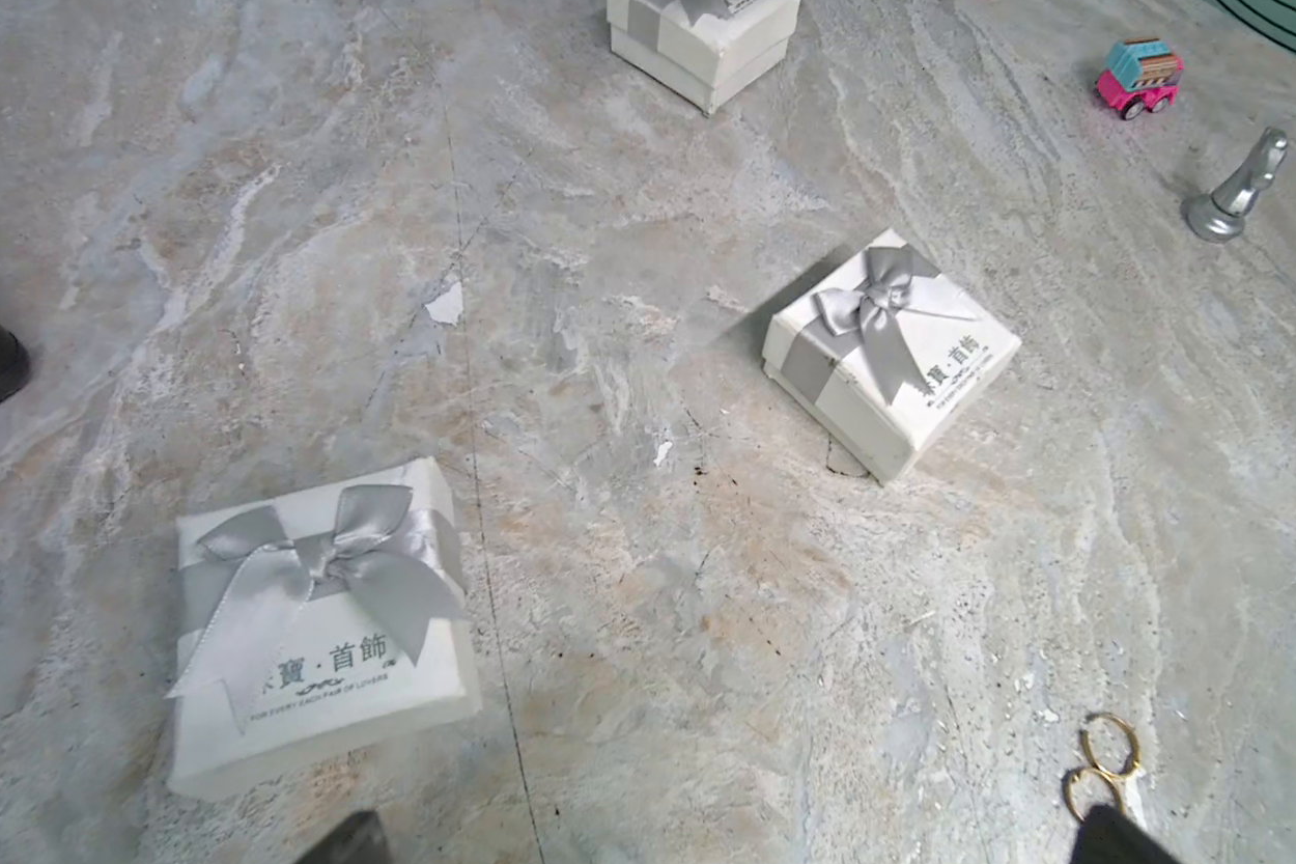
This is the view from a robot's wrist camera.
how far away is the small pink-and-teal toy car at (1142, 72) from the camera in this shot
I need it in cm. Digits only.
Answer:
40.2
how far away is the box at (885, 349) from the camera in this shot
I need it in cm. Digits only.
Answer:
27.3
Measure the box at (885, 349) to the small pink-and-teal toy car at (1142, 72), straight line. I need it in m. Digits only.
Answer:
0.274
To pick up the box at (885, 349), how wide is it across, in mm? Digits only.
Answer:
72
